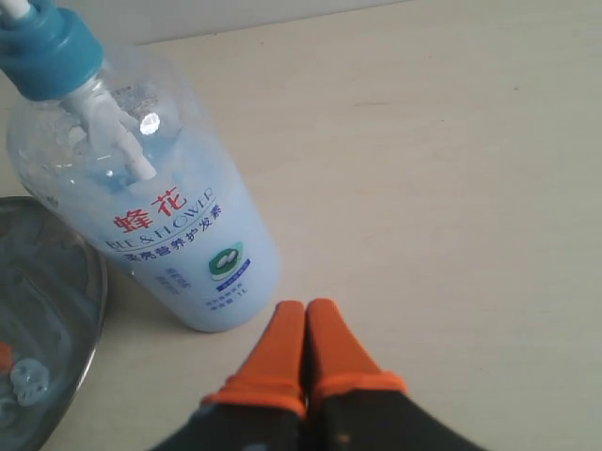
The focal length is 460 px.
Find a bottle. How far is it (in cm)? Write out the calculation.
Pixel: (161, 216)
Endpoints: (71, 227), (188, 86)
Span in the image = √((188 - 71)² + (227 - 86)²) = 183 px
Physical span ≈ 8.3 cm
Depth = focal length · physical span / span in the image = 460 · 8.3 / 183 = 20.9 cm
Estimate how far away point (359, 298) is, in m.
0.314
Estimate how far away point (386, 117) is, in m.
0.400
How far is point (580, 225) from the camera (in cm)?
31.0
